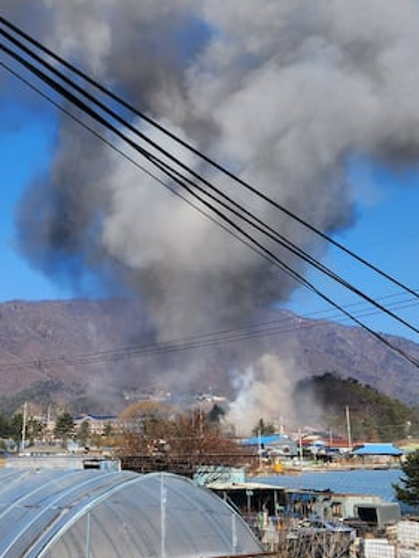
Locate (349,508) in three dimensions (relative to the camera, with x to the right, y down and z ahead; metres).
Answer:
(7.14, 11.82, 41.89)

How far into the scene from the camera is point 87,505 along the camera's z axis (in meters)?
11.9

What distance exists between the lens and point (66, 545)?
11.2 meters

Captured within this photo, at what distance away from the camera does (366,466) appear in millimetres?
74854

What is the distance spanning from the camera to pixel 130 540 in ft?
39.3

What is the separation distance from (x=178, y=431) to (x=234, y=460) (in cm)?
681

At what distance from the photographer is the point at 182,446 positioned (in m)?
46.4

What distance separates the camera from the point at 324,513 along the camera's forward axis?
1621 inches

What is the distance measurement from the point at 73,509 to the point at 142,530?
3.78ft

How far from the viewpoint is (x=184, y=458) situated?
41949mm

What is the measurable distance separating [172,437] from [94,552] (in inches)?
1403

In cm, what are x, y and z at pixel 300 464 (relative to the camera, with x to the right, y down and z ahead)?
(792, 1646, 7159)

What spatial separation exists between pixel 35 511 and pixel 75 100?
343 inches

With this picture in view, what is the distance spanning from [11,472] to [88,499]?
4607 mm

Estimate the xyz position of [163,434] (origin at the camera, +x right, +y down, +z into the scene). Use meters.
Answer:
(-2.84, 9.52, 48.72)

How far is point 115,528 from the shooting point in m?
11.9

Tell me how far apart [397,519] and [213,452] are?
10.4m

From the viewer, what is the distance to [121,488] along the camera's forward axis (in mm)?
12696
